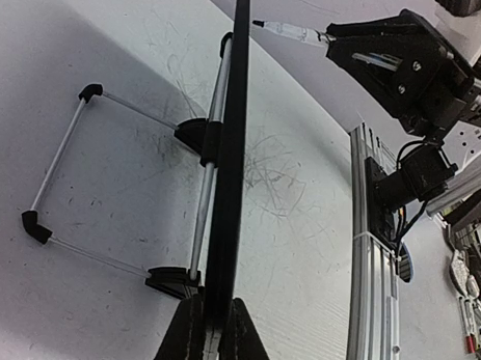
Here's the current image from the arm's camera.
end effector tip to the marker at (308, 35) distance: 18 cm
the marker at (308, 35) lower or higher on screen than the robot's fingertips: higher
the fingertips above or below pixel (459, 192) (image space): below
